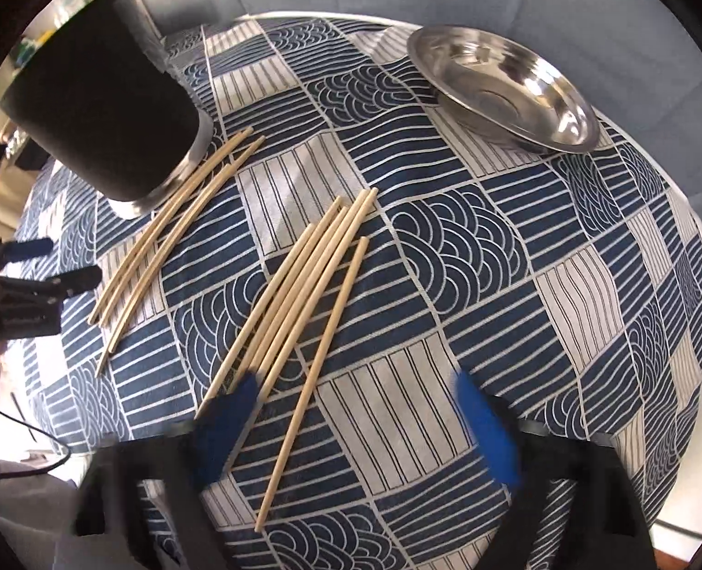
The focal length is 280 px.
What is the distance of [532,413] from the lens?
132mm

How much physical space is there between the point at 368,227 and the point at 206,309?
107 millimetres

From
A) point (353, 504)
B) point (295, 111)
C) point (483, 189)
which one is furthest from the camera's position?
point (295, 111)

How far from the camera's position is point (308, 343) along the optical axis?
0.482ft

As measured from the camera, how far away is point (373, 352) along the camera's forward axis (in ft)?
0.474

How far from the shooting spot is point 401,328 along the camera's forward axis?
0.482 ft

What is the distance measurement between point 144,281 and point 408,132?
0.694ft

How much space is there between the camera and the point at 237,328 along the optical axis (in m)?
0.149

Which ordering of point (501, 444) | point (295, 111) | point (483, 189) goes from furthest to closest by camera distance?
point (295, 111)
point (483, 189)
point (501, 444)

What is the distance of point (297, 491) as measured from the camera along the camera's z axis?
0.127 meters

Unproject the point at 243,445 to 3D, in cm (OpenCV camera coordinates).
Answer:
(-6.1, 9.0, 13.4)

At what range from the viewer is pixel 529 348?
141 millimetres

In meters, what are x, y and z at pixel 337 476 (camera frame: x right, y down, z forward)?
(-0.008, 0.104, 0.129)

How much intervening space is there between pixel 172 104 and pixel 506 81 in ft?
0.920

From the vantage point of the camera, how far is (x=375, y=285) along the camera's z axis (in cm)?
15.3

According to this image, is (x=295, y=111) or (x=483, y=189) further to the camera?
(x=295, y=111)

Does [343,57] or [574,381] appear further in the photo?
[343,57]

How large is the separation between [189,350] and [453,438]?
161 millimetres

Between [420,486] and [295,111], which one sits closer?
[420,486]

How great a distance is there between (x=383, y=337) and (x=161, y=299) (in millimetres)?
144

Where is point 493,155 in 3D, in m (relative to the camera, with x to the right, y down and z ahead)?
(0.104, -0.097, 0.174)

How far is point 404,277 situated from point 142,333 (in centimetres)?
17.4

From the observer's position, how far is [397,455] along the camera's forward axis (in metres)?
0.131
